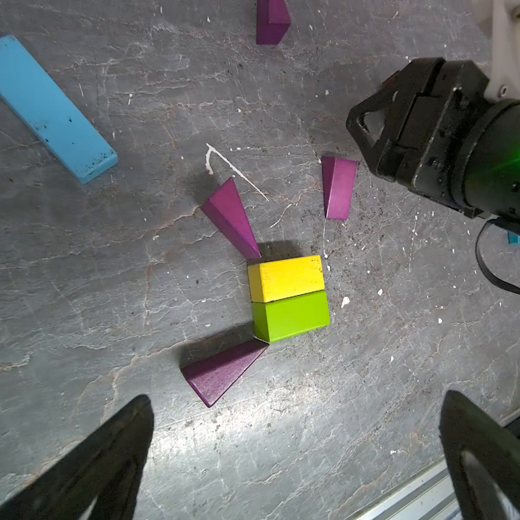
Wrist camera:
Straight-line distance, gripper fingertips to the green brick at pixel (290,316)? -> About 142 millimetres from the green brick at pixel (290,316).
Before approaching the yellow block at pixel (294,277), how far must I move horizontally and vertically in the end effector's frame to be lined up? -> The in-plane displacement from the gripper axis to the yellow block at pixel (294,277) amounts to 3 millimetres to the left and 42 millimetres down.
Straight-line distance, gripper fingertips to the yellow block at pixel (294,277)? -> About 151 millimetres from the yellow block at pixel (294,277).
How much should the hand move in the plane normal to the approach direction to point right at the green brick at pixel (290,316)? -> In the gripper's own frame, pointing the fingers straight at the green brick at pixel (290,316) calls for a shift of 5 millimetres to the left and 66 millimetres down.
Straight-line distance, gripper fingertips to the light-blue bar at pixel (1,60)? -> About 249 millimetres from the light-blue bar at pixel (1,60).
